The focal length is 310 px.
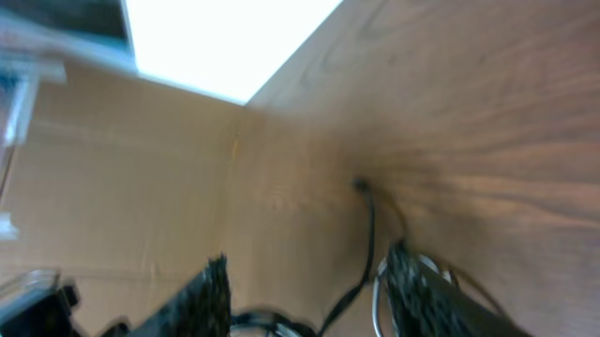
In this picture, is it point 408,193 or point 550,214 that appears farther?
point 408,193

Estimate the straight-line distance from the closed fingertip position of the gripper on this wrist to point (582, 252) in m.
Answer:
0.17

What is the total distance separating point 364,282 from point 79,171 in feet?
2.91

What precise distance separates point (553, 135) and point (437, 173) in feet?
0.28

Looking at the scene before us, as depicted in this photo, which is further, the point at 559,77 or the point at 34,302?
the point at 34,302

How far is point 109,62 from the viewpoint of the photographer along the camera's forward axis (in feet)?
2.99

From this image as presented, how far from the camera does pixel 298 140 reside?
0.55 meters

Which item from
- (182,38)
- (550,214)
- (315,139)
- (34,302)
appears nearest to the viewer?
(550,214)

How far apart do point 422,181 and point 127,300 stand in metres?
0.95

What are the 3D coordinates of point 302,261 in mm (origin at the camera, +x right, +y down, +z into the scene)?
(7, 140, 451)

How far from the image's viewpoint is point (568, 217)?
170mm

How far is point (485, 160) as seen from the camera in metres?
0.22

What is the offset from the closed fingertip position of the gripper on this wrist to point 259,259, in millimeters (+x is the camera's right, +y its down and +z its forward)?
(-78, 156, 531)

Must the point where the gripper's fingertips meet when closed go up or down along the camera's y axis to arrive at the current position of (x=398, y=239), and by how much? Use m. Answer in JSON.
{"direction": "down", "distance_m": 0.033}

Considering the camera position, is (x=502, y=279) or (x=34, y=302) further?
(x=34, y=302)

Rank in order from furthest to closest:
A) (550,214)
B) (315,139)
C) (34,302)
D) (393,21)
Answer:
(315,139) → (393,21) → (34,302) → (550,214)

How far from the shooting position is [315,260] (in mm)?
417

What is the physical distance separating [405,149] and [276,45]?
492mm

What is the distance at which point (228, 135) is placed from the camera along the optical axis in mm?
1049

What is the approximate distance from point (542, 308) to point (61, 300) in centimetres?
33.6

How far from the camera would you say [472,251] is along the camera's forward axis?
0.712 feet

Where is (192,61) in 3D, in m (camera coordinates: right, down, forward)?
(-0.290, -0.294, 0.839)

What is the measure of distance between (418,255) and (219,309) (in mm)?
211

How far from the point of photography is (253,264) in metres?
0.65

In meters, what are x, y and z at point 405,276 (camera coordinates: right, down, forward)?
(0.029, 0.029, 0.080)

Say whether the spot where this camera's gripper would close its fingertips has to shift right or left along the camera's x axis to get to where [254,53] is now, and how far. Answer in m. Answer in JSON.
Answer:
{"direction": "left", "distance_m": 0.104}

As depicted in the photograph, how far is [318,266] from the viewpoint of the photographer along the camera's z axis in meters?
0.41
